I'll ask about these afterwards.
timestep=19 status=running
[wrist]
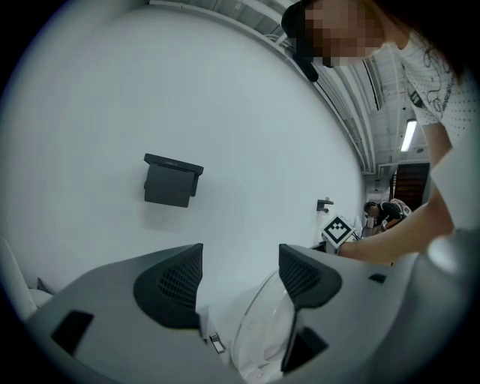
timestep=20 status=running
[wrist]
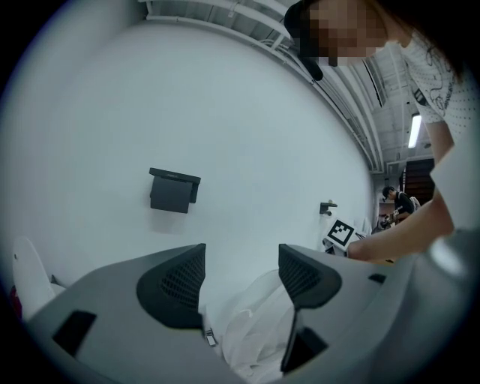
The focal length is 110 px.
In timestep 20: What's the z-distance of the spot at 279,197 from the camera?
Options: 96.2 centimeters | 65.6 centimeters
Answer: 65.6 centimeters
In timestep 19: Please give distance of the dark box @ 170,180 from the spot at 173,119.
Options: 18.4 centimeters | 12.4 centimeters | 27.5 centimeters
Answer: 27.5 centimeters
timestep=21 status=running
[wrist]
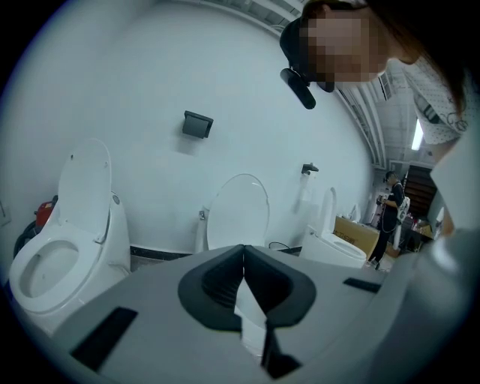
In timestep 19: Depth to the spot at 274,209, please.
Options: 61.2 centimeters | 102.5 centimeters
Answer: 61.2 centimeters
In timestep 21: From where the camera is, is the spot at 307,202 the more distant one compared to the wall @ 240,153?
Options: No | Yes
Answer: Yes
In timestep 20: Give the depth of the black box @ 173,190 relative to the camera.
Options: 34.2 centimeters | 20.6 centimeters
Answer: 34.2 centimeters
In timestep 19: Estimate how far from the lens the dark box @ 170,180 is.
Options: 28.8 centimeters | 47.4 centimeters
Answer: 28.8 centimeters
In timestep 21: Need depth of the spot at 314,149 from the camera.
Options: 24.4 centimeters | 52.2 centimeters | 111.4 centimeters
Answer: 111.4 centimeters
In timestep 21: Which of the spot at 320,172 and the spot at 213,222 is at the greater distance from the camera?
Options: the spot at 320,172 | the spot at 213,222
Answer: the spot at 320,172
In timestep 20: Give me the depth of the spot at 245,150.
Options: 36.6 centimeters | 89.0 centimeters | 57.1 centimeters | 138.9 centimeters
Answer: 57.1 centimeters
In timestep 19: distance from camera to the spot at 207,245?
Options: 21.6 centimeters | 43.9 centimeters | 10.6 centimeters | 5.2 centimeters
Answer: 43.9 centimeters
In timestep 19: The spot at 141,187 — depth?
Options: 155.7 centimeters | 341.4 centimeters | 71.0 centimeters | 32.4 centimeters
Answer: 32.4 centimeters
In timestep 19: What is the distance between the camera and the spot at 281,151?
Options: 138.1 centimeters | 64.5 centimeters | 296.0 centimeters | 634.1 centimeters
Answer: 64.5 centimeters
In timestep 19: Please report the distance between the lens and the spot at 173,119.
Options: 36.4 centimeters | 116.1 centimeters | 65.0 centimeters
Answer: 36.4 centimeters
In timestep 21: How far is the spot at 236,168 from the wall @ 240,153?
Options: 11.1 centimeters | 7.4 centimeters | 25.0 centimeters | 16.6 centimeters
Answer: 11.1 centimeters
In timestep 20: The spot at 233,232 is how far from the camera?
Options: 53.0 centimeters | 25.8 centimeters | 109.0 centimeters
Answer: 53.0 centimeters
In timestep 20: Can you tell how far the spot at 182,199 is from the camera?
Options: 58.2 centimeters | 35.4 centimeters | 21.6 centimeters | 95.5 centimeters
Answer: 35.4 centimeters
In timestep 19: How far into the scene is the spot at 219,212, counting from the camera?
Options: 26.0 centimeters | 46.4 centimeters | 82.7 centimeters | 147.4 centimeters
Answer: 46.4 centimeters
